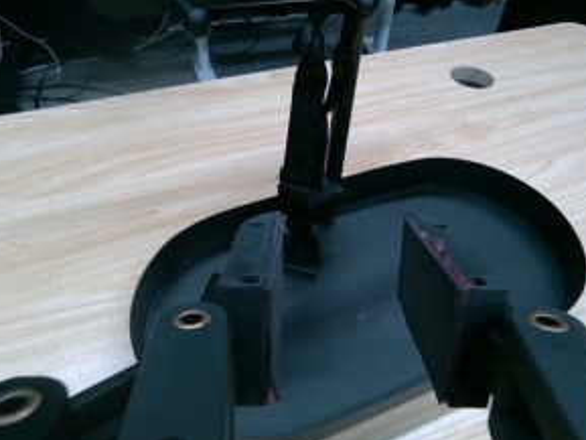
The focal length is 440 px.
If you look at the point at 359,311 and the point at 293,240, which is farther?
the point at 359,311

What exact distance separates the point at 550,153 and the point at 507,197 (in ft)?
0.35

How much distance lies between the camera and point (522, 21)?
136.0 centimetres

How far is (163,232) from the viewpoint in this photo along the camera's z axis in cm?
32.8

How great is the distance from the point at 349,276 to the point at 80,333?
17.5 centimetres

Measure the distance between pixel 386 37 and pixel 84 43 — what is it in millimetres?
1129

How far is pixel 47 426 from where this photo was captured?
2.02 inches

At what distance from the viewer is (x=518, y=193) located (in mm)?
336

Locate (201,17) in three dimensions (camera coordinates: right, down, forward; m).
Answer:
(-0.028, -0.063, 0.138)

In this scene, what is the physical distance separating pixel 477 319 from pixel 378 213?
0.27 m

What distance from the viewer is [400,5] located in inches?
83.59

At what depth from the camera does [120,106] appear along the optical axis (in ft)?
1.43

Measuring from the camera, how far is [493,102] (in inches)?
18.29

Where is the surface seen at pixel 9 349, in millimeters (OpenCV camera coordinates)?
(-168, 77, 261)

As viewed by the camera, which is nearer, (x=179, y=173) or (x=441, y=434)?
(x=441, y=434)

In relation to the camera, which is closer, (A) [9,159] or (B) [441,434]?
(B) [441,434]

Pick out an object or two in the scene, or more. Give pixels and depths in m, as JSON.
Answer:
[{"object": "black upright stand", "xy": [315, 134], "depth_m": 0.217}]

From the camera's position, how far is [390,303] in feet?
0.94
